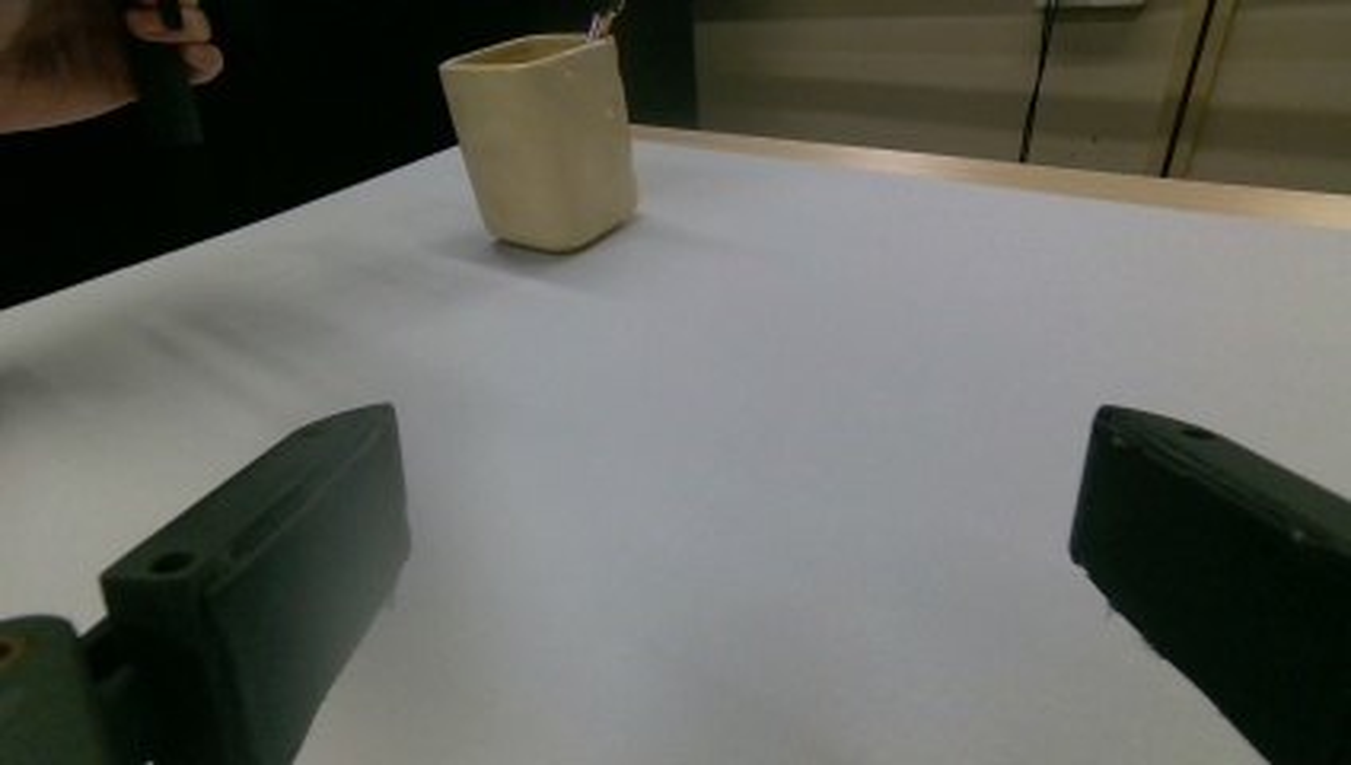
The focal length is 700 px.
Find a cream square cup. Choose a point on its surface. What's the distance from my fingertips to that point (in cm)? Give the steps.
Where the fingertips would meet: pixel (729, 421), depth ≈ 11.2 cm
Cream square cup: pixel (546, 145), depth ≈ 37.8 cm
Ahead = object depth - fingertip depth = 37.8 - 11.2 = 26.6 cm
Right of the fingertips ≈ -7.9 cm
Down from the fingertips ≈ -13.5 cm
Distance = √(ahead² + right² + down²) = √(26.6² + (-7.9)² + (-13.5)²) = 30.9 cm
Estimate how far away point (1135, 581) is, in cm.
7.5
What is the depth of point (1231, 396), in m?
0.242
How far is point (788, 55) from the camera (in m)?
1.550
